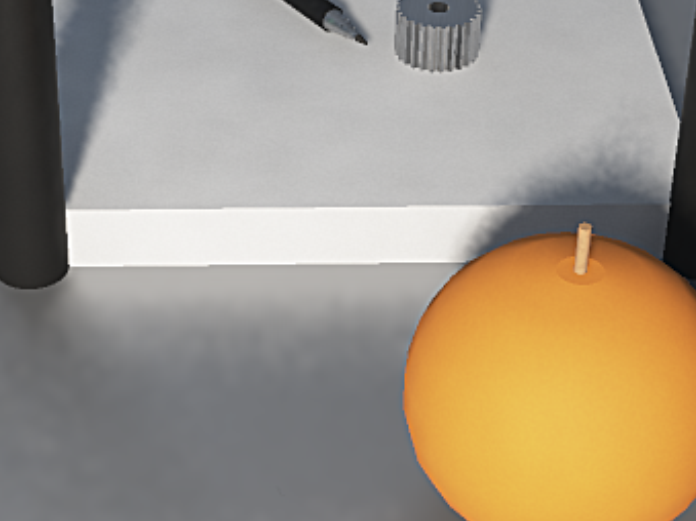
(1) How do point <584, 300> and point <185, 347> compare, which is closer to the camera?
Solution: point <584, 300>
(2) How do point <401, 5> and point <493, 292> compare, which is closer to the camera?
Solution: point <493, 292>
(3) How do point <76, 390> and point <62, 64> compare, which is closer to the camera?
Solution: point <76, 390>
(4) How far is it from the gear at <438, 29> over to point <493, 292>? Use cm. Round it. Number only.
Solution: 15
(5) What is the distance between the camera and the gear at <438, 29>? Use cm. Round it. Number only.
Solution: 54
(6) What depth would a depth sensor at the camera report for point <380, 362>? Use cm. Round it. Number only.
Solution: 48
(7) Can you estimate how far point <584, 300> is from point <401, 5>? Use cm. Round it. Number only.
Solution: 17
